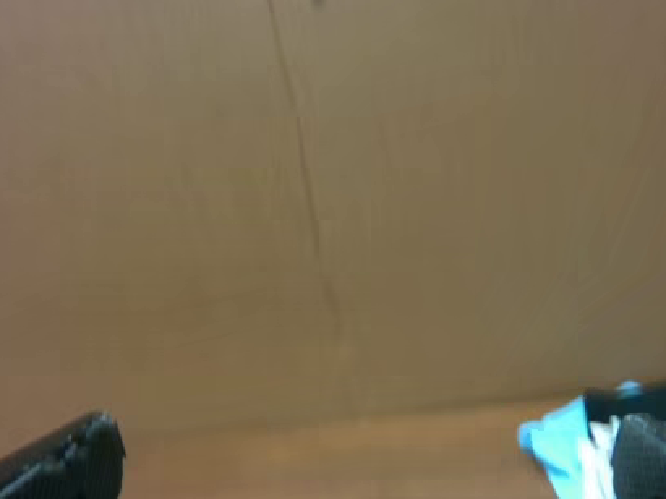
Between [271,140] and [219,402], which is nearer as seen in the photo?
[271,140]

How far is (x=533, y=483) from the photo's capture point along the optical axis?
52.9 cm

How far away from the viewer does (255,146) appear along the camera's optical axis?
0.598m

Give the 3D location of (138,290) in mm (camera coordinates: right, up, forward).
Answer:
(-247, -53, 689)

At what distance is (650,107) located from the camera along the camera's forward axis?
52.6cm

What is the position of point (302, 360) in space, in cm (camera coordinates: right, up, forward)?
(-3.9, -14.6, 69.4)

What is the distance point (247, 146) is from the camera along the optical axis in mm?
599

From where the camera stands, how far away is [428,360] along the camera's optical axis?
66.9 centimetres

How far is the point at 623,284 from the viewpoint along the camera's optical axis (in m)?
0.599

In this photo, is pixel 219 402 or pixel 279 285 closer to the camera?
pixel 279 285

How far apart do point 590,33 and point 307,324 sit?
45.7 centimetres

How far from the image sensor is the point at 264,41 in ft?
1.820

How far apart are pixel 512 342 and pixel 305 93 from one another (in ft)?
1.278

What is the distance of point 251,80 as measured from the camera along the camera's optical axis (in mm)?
571

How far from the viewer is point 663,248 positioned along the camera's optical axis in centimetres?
57.8

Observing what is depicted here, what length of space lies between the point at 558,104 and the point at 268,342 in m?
0.448

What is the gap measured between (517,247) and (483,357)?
0.502 feet

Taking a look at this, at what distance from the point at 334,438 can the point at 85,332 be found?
0.363 meters

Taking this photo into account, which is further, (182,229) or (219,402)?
(219,402)

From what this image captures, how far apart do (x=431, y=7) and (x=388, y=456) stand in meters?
0.502

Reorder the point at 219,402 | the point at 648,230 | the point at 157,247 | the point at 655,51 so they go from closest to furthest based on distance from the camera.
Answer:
the point at 655,51, the point at 648,230, the point at 157,247, the point at 219,402

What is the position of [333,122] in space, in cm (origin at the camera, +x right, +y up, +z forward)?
(0.1, 13.9, 57.5)

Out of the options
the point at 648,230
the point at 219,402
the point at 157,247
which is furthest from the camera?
the point at 219,402
